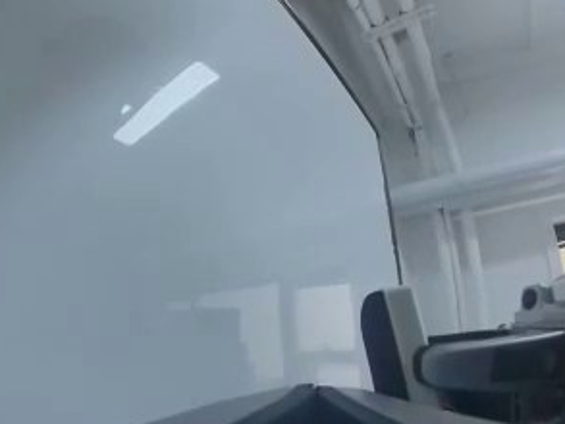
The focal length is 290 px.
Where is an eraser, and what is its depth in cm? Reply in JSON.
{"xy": [390, 344], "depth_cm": 16.6}
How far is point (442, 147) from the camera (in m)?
1.85
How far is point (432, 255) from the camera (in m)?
2.08
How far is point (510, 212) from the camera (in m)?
1.98
